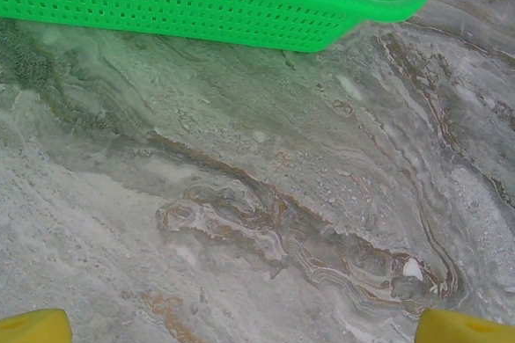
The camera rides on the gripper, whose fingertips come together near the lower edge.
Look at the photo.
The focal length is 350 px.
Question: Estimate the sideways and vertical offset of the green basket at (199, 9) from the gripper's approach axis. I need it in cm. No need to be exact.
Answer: left by 3 centimeters / up by 9 centimeters

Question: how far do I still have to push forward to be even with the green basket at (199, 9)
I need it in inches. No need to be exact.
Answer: 8 inches

